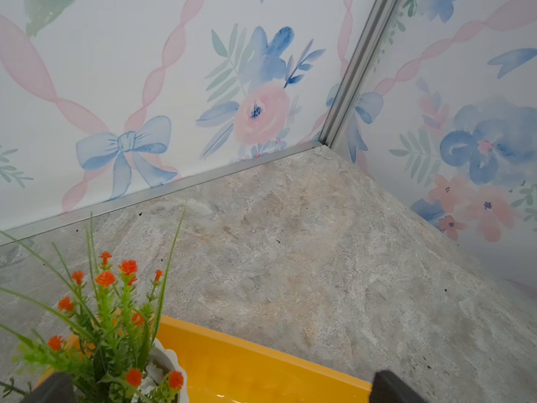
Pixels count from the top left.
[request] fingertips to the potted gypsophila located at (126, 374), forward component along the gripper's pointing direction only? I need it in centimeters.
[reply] 4.5 cm.
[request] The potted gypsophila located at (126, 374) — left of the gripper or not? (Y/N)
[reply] Y.
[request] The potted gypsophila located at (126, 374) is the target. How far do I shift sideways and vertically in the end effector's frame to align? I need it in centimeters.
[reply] Left: 5.1 cm, then down: 5.7 cm.
